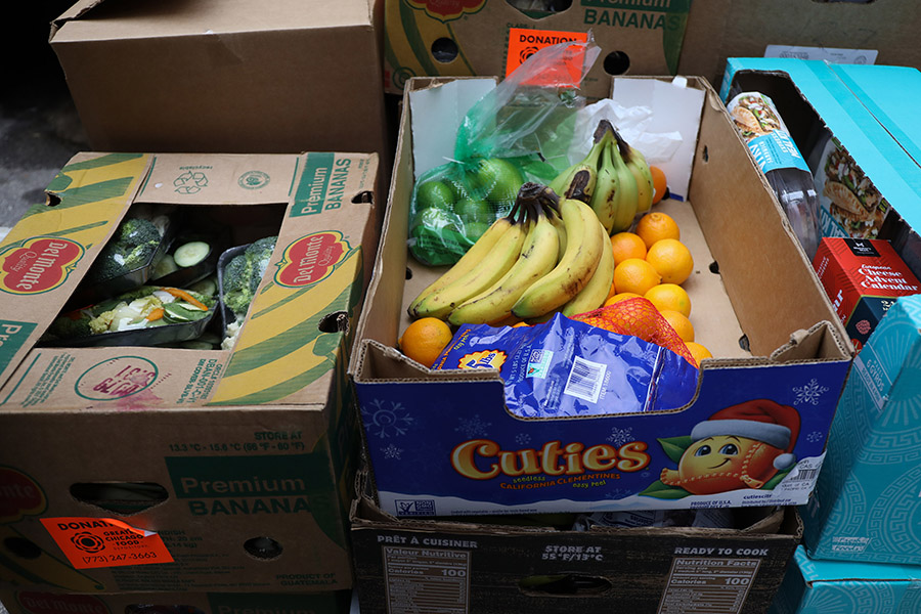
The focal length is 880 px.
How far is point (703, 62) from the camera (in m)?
1.12
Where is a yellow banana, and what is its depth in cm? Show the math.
Position in the image: (567, 264)
Edges: (534, 317), (594, 212)
Span in the image = √((594 - 534)² + (317 - 212)²) = 121 px
True span ≈ 12.2 cm
Depth = focal length × true span / span in the image = 880 × 12.2 / 121 = 88.7 cm
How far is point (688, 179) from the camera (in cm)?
116.2
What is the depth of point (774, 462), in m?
0.73
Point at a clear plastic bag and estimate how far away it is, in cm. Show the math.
Position in the image: (500, 151)
Edges: (417, 258), (590, 37)
Span in the image = √((590 - 417)² + (258 - 37)²) = 281 px
True span ≈ 35.0 cm
Depth = focal length × true span / span in the image = 880 × 35.0 / 281 = 109.6 cm
